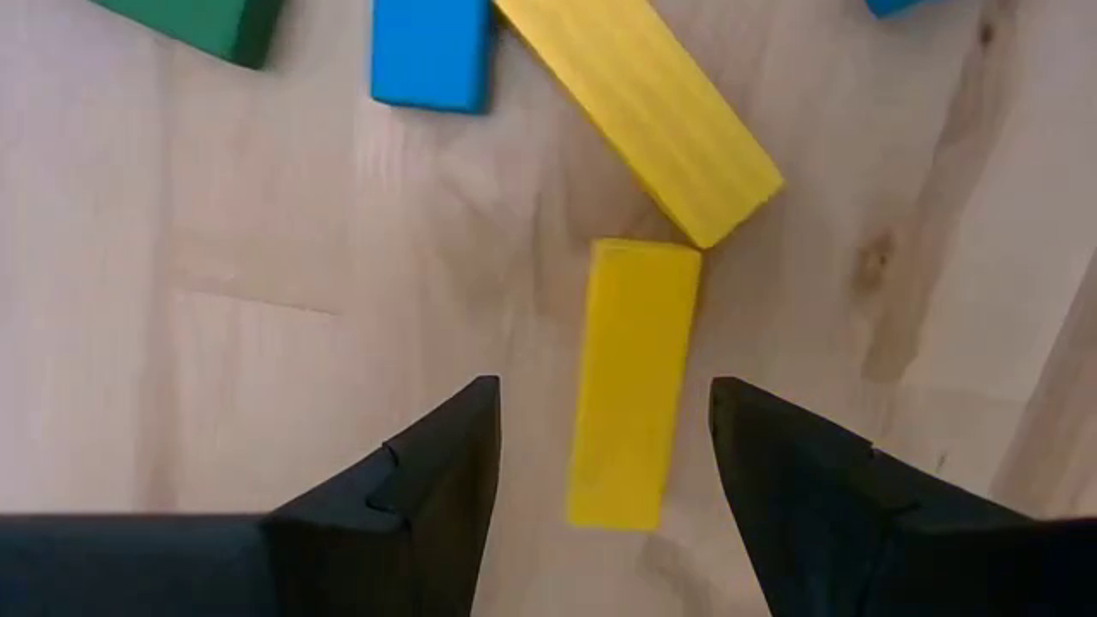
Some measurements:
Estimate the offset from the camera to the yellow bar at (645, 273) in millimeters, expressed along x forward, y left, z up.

125, -21, 9

